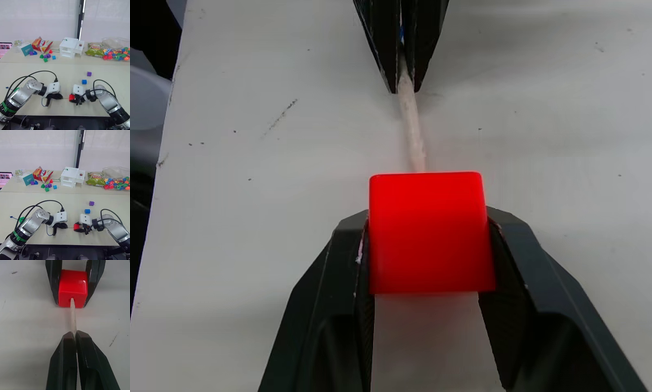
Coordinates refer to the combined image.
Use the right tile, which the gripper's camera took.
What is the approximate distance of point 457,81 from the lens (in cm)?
11.5

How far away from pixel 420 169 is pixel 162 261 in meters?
0.09

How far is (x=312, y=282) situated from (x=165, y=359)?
2.35 inches

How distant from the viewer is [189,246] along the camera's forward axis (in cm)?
10.0

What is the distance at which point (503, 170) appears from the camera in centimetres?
10.6

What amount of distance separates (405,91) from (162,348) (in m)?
0.11

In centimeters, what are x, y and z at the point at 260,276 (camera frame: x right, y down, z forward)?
(-3.9, 2.5, 9.6)

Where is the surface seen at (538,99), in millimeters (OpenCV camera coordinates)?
(54, -34, 116)

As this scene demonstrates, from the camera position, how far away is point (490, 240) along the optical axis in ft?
0.25

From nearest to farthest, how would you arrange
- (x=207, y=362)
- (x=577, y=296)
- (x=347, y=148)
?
(x=577, y=296), (x=207, y=362), (x=347, y=148)

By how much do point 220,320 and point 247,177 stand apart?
0.04 metres

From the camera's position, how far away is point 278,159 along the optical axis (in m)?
0.11

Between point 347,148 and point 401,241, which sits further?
point 347,148

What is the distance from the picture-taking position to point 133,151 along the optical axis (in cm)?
27.2

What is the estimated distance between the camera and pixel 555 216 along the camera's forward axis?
10.1cm

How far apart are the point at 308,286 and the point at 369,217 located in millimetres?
24

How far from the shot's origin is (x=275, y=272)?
9.6 cm

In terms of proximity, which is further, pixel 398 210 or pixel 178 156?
pixel 178 156

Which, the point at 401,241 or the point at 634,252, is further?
the point at 634,252

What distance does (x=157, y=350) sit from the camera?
8.9cm

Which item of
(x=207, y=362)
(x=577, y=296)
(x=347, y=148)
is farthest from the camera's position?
(x=347, y=148)

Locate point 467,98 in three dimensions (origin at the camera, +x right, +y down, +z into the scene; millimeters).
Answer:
(27, -34, 114)

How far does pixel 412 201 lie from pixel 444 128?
0.132 ft
